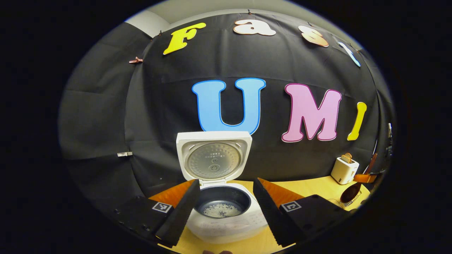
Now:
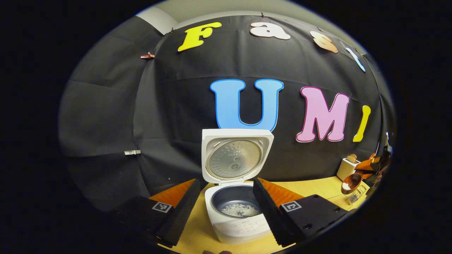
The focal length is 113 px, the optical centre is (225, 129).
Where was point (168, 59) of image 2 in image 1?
[155, 63]
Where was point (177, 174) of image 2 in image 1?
[168, 174]
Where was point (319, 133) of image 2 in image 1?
[307, 133]
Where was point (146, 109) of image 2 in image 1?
[135, 113]
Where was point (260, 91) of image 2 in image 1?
[240, 90]
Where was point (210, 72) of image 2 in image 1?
[193, 74]
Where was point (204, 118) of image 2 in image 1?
[188, 120]
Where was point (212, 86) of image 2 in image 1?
[194, 88]
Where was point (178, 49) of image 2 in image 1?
[164, 52]
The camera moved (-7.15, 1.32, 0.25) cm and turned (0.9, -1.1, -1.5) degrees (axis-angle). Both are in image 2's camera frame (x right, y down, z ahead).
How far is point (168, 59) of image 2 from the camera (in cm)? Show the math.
Same point in image 1: (155, 63)
Lens distortion: too large to triangulate
Depth ≈ 52.5 cm
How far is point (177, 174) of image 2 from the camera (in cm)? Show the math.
Same point in image 1: (168, 174)
Lens distortion: too large to triangulate
Depth ≈ 66.9 cm
